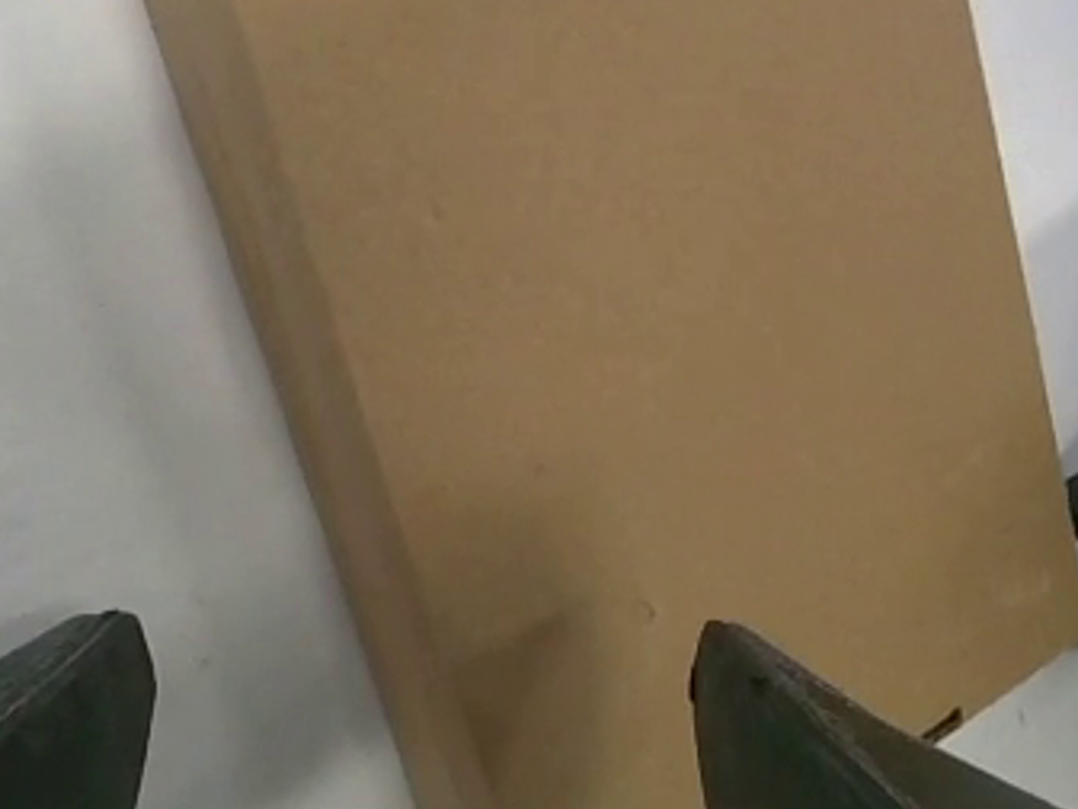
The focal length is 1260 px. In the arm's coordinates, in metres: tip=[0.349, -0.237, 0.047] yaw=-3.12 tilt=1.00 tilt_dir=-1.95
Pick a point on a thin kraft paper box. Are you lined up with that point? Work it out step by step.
Thin kraft paper box: at (564, 33)
Spot straight below the gripper: (279, 602)
Error right in the image ≈ 0.028 m
Error up in the image ≈ 0.079 m
Image right, in the arm's axes = (cos(yaw), sin(yaw)) = (cos(-3.12), sin(-3.12)) = (-1.000, -0.022)
Image up, in the arm's axes = (-sin(yaw), cos(yaw)) = (0.022, -1.000)
Move = error right × image right + error up × image up = 0.028 × (-1.000, -0.022) + 0.079 × (0.022, -1.000) = (-0.026, -0.080) m
New position = tip + move = (0.349, -0.237) + (-0.026, -0.080) = (0.323, -0.317) m
Distance to move = √((-0.026)² + (-0.080)²) = 0.084 m
Lined up (within 0.02 m)? 0.084 ≥ 0.02, so no
